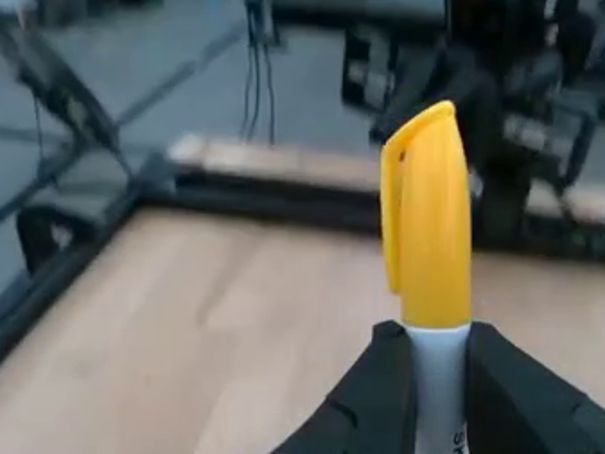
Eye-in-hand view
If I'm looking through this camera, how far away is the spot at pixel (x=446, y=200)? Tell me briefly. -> 9.4 centimetres or so.
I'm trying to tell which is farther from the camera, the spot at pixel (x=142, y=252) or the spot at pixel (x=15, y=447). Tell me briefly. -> The spot at pixel (x=142, y=252) lies farther out.
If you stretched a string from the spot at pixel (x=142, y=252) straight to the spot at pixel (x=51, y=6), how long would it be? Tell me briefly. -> 406.6 centimetres or so.
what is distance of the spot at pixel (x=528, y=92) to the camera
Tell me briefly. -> 36.8 centimetres, roughly.
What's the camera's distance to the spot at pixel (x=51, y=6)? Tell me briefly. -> 406.9 centimetres or so.
